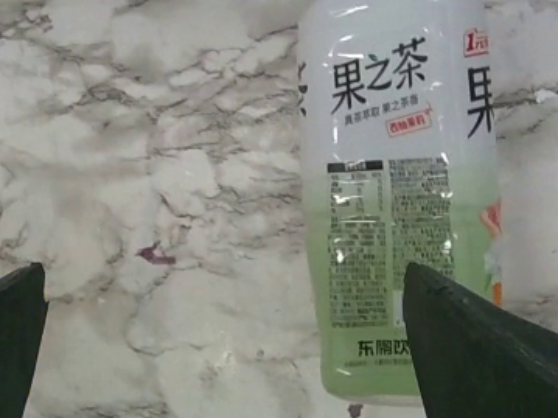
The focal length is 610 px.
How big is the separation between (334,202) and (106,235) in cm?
18.7

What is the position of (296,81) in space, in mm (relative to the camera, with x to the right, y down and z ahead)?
(9, -71, 339)

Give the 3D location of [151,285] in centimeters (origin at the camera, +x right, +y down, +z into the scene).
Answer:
(-7.9, 4.7, 37.5)

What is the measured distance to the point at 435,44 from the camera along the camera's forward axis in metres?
0.243

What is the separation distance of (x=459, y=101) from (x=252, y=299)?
0.552 ft

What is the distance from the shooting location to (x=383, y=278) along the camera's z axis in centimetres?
24.8

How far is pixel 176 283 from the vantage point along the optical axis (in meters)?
0.369

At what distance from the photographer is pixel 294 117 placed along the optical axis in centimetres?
34.0

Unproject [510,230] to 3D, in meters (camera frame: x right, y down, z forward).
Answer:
(0.113, 0.011, 0.305)

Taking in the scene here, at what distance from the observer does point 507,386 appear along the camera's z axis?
0.091 m

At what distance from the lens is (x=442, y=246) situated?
0.242m

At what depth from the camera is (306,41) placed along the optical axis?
0.874 feet

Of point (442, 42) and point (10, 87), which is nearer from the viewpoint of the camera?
point (442, 42)

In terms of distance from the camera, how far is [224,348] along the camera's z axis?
359 mm

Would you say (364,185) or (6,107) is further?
(6,107)

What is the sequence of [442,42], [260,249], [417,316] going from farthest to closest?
[260,249], [442,42], [417,316]

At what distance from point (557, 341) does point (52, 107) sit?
0.368 meters

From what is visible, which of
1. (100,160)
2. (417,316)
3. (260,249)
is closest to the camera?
(417,316)

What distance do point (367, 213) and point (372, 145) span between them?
2.8 centimetres

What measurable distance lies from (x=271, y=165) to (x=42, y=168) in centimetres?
16.4

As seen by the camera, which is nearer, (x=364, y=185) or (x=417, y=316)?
(x=417, y=316)

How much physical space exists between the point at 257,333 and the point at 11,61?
0.820 ft

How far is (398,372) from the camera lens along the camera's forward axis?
0.244m
